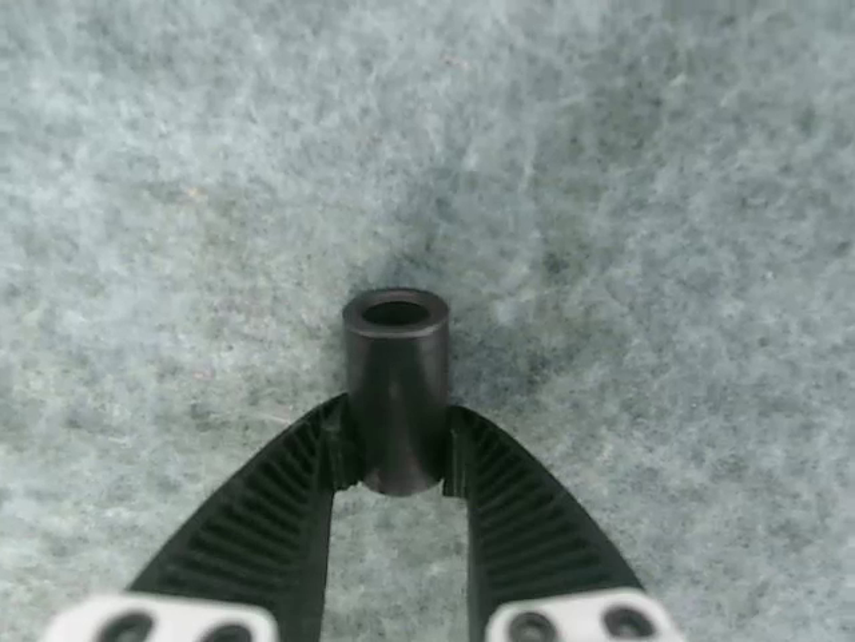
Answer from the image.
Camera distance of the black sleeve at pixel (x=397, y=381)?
approx. 10.3 centimetres

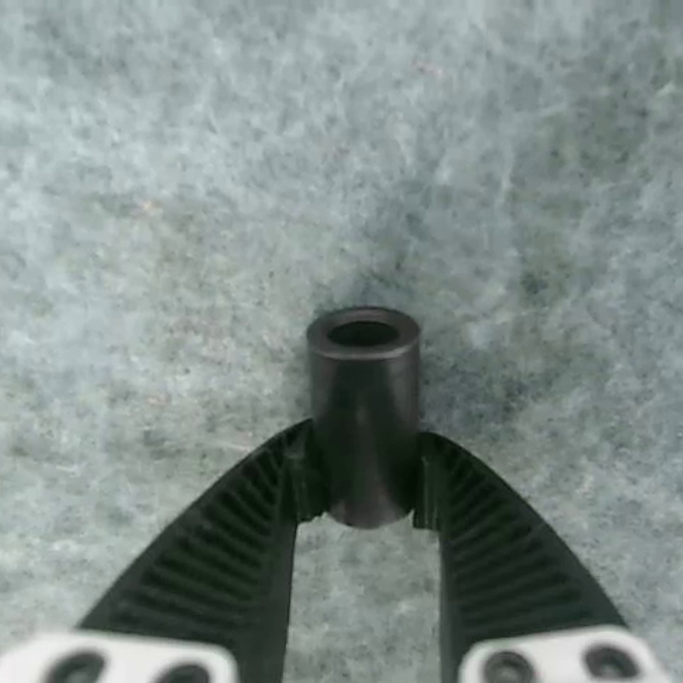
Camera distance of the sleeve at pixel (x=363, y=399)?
approx. 10.3 centimetres

